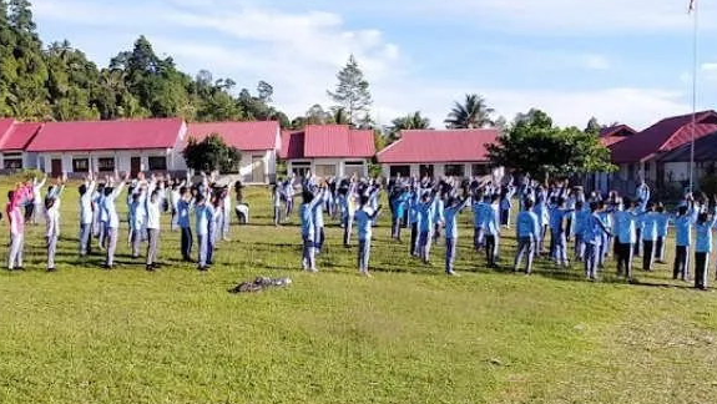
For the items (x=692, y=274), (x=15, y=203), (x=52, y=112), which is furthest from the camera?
(x=52, y=112)

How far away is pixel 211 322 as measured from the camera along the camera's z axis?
9.09m

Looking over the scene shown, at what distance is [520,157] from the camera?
3339 cm

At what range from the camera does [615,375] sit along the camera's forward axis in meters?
7.73

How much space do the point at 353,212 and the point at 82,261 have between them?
5.19m

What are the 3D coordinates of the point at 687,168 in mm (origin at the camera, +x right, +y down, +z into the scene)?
(14104, -1414, 37112)

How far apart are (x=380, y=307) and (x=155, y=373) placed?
4074 mm

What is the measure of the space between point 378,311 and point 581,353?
263 cm

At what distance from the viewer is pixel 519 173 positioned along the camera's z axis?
113ft

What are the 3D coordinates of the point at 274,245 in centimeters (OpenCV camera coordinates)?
(-179, 91, 1708)

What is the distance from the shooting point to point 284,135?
48039 mm

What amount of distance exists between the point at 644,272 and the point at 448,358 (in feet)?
26.3

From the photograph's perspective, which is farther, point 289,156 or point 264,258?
point 289,156

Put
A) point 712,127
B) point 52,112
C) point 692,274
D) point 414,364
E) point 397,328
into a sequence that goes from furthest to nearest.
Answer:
point 52,112
point 712,127
point 692,274
point 397,328
point 414,364

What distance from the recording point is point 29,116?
54.9 meters

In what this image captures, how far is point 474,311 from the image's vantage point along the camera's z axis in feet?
34.7

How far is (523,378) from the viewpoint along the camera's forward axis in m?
7.45

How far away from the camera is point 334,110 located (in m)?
74.4

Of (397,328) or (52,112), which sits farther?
(52,112)

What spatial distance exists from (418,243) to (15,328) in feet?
27.9

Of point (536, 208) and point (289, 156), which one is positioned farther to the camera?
point (289, 156)

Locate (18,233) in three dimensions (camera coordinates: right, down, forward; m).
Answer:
(-5.25, 0.49, 12.13)

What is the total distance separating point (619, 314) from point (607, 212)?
387 cm
